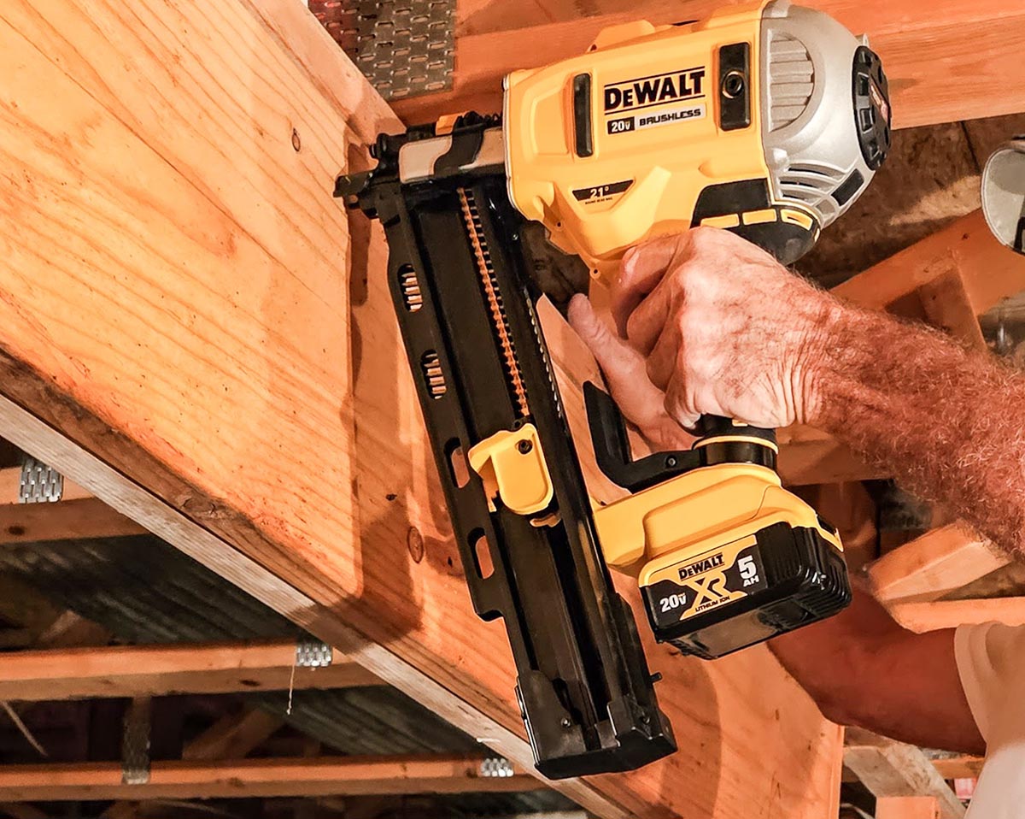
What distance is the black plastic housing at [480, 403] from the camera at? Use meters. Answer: Approximately 0.865 m.
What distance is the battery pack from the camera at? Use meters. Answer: Approximately 0.809 m.
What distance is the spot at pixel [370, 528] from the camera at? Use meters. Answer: Approximately 0.853 m.
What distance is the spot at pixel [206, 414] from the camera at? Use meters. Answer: Approximately 0.754 m.
